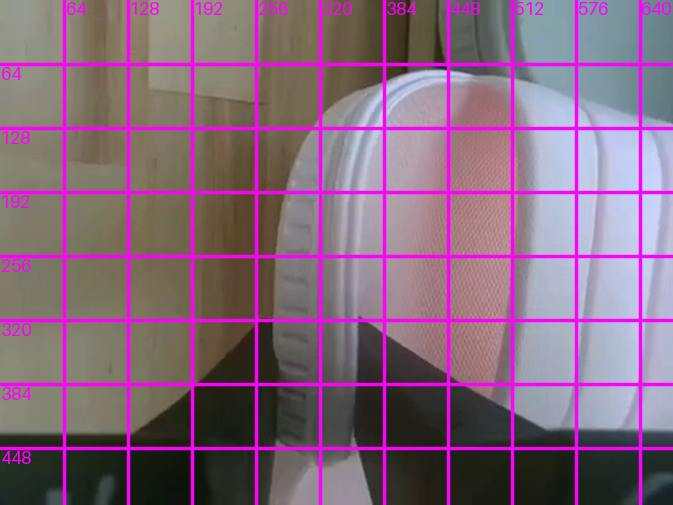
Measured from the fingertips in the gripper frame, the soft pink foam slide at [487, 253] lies 0.041 m to the right, 0.018 m up and 0.007 m forward.
